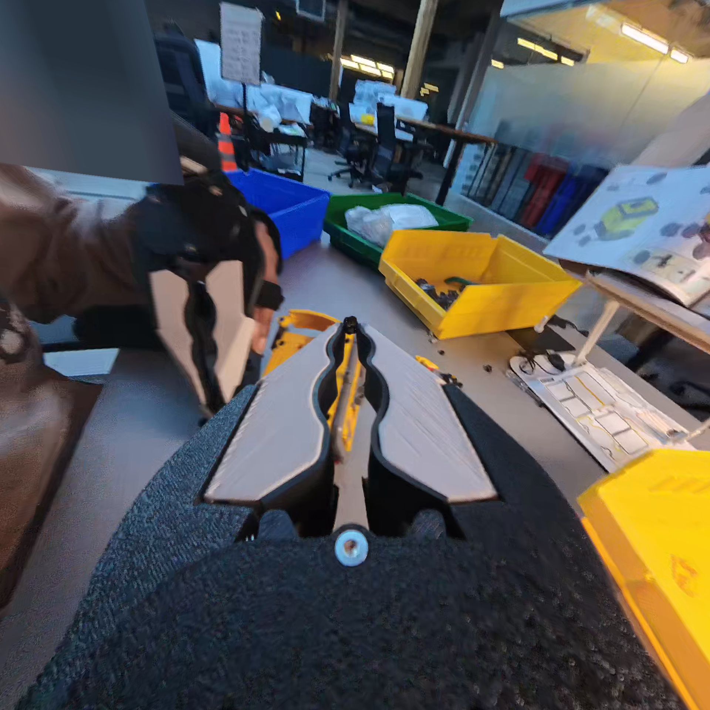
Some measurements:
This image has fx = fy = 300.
[request] Is the open booklet at pixel (x=653, y=226) more than 5.2 inches from where the picture was taken? Reply YES or NO.
[reply] YES
[request] Is the green bin at pixel (x=388, y=219) more than 30 inches from where the picture was taken? Reply YES or NO.
[reply] NO
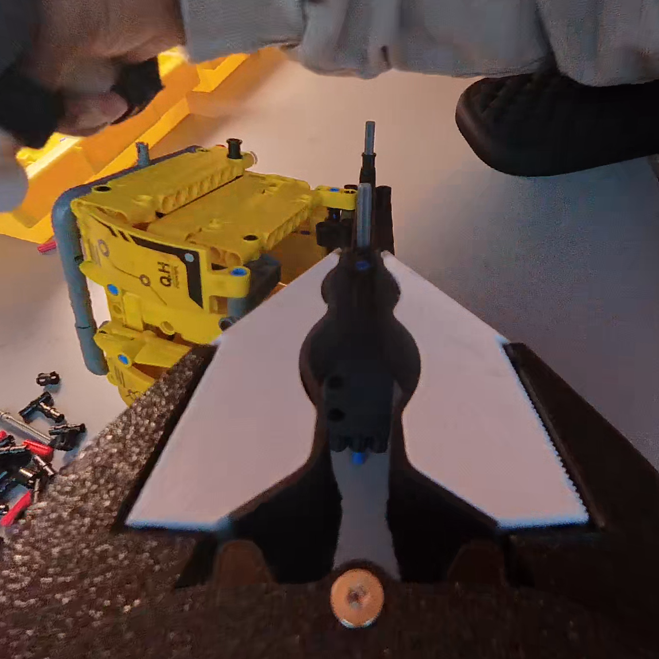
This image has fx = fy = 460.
[request] Is the grey table at pixel (x=535, y=291) more than 20 inches from where the picture was taken? Reply YES or NO.
[reply] NO
[request] Is the surface at (x=354, y=172) more than 30 inches from where the picture was taken? Reply YES or NO.
[reply] NO
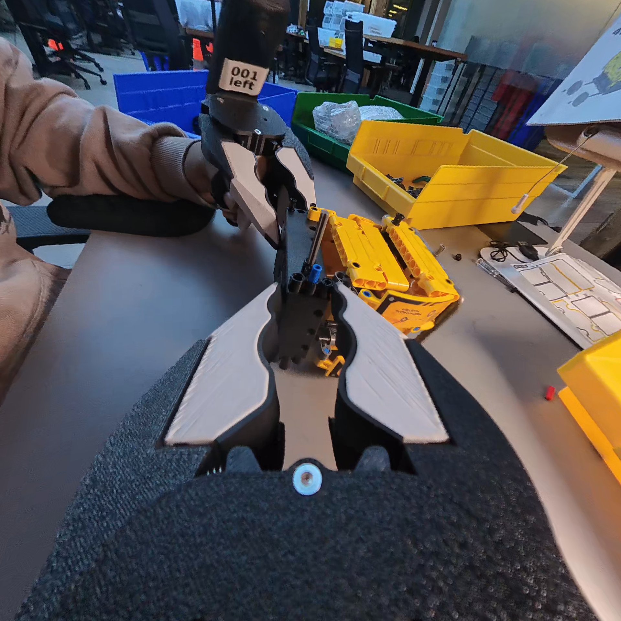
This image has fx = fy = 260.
[request] Is the grey table at pixel (x=151, y=285) more than 4.2 inches from where the picture was taken? Reply YES or NO.
[reply] YES
[request] Is the surface at (x=252, y=275) more than 4.7 inches from where the picture was taken? Reply YES or NO.
[reply] YES
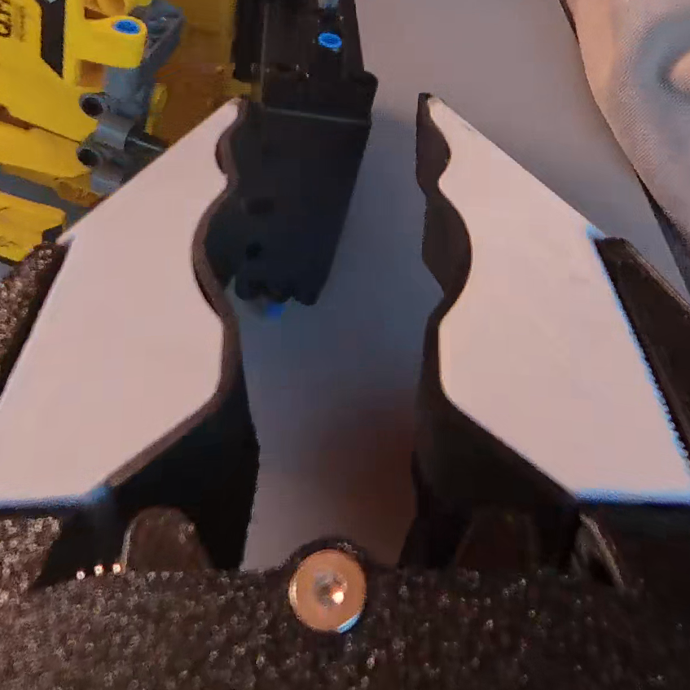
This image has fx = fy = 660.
[request] Is the surface at (x=516, y=528) more than 5 inches from where the picture was taken? Reply YES or NO.
[reply] NO
[request] Is the yellow brick model at pixel (x=40, y=19) more than 6.5 inches from where the picture was taken? Reply YES or NO.
[reply] NO
